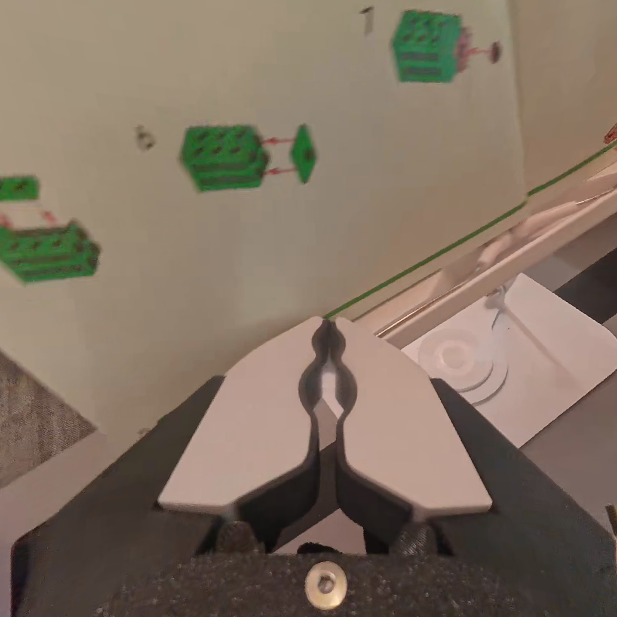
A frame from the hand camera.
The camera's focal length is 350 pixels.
Which of these two is further from the camera: the point at (x=567, y=482), the point at (x=81, y=405)? Answer in a sentence.

I think the point at (x=567, y=482).

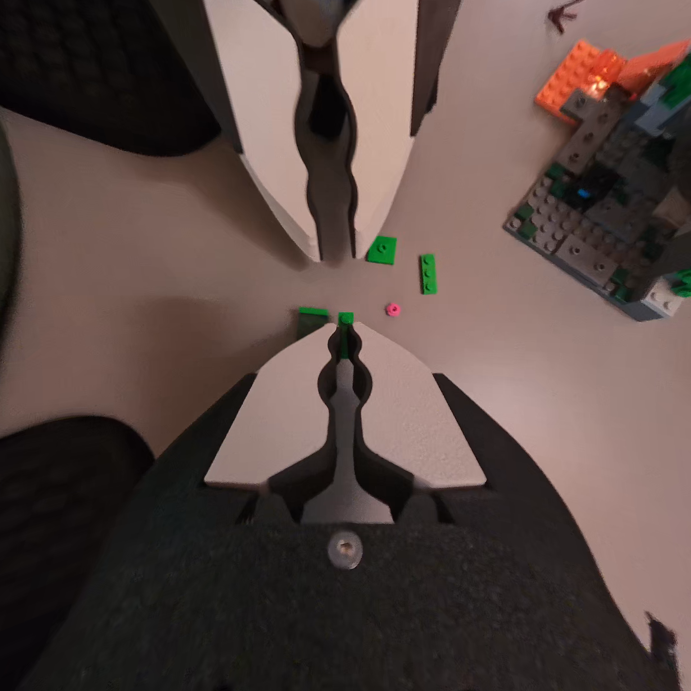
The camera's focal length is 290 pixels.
Which of these two is further from the camera: the point at (x=554, y=54), the point at (x=518, y=617)? Answer in a sentence.

I think the point at (x=554, y=54).

